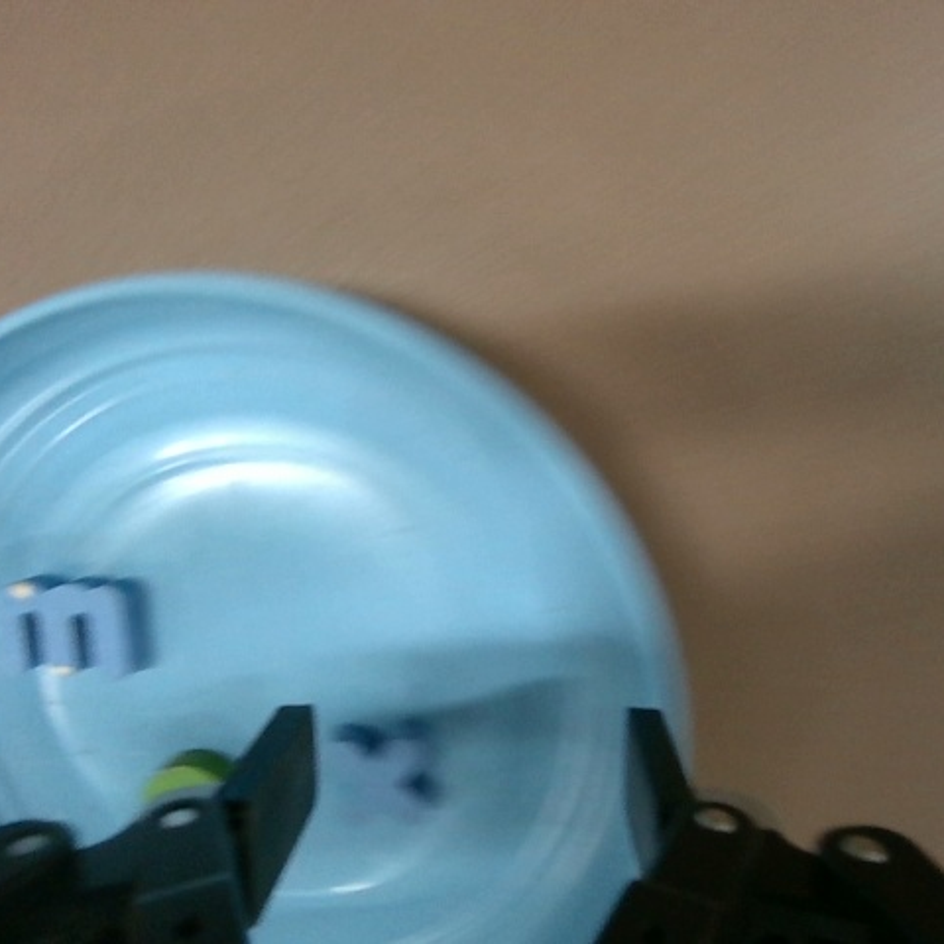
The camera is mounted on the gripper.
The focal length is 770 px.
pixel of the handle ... No handle in this image
the blue plate at x=530, y=474 offset from gripper (L/R) (cm; use signs: + is right) ... 1.3
